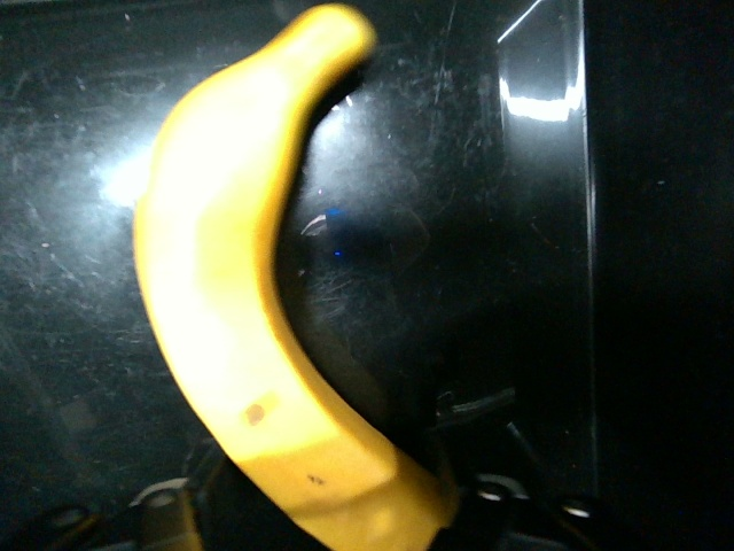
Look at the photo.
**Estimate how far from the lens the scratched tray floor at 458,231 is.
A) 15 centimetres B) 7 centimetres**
A

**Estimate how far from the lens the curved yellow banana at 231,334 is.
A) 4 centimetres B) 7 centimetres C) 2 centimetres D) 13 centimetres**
D

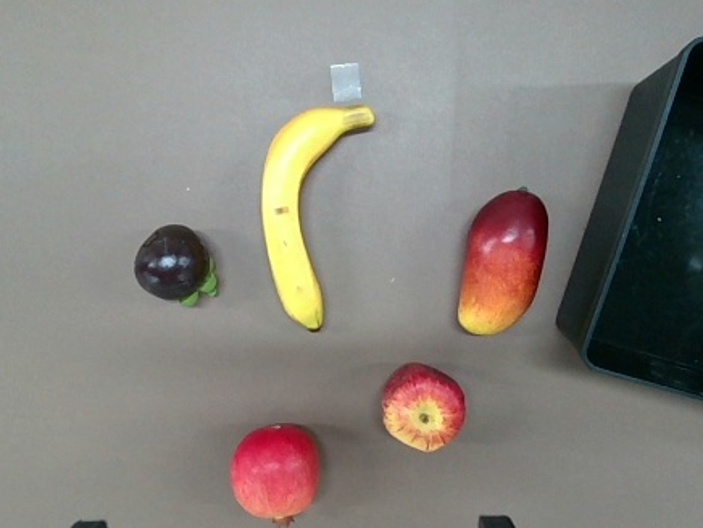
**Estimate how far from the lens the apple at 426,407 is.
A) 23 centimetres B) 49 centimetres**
B

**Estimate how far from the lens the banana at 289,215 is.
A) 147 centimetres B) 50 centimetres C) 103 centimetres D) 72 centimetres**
B

